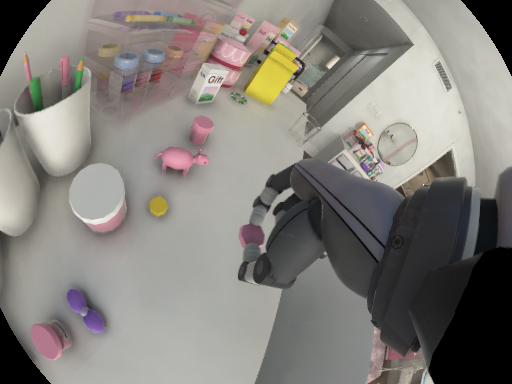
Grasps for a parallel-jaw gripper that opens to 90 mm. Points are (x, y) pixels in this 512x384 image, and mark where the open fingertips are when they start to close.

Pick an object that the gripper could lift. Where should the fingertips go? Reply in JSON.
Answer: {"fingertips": [[150, 223], [164, 192]]}

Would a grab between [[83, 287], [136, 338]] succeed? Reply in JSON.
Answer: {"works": false, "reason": "slips"}

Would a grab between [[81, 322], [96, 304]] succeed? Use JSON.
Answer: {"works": true}

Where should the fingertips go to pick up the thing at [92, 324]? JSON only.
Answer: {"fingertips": [[77, 322], [96, 298]]}

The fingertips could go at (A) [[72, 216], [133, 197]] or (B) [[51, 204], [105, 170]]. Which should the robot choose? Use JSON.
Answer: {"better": "A", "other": "slips"}

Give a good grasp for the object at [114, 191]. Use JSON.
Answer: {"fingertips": [[72, 220], [130, 186]]}

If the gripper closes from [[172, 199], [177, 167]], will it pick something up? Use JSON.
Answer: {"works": false, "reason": "finger_hits_object"}

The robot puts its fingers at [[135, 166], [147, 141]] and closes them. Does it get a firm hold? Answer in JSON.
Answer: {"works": false, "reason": "misses"}

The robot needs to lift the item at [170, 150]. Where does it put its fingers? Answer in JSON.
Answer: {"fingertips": [[194, 153], [195, 179]]}

